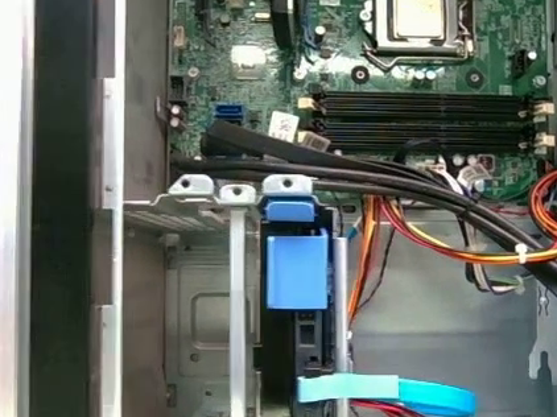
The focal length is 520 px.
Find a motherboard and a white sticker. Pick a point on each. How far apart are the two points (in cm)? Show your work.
Motherboard: pixel (375, 44), depth ≈ 33.2 cm
White sticker: pixel (284, 126), depth ≈ 26.2 cm
Difference across the image ≈ 8.7 cm
Depth difference = 33.2 - 26.2 = 7.0 cm
Total distance = √(difference across the image² + depth difference²) = √(8.7² + 7.0²) = 11.2 cm
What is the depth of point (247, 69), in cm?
32.9
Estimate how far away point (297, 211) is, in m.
0.184
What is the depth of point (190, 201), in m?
0.197
